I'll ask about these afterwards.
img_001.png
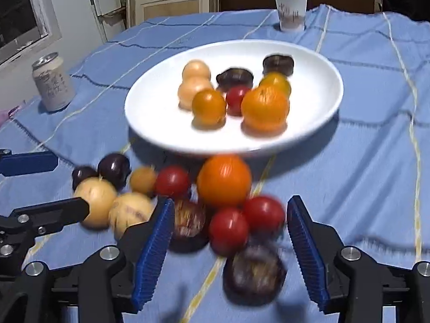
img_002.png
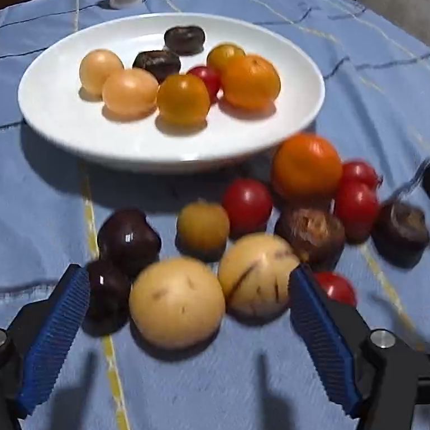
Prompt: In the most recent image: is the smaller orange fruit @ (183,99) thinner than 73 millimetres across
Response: yes

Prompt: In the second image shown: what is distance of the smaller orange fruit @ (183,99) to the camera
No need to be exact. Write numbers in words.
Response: two hundred thirty-nine millimetres

